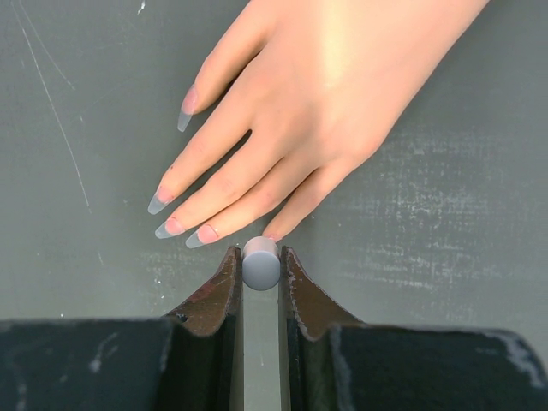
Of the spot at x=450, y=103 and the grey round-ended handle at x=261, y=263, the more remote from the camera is the spot at x=450, y=103.
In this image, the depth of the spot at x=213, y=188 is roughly 16.9 cm.
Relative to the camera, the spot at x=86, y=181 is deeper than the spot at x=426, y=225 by 2.9 cm.
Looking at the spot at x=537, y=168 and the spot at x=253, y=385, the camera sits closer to the spot at x=537, y=168.
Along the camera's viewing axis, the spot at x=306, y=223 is 18.2 cm out.
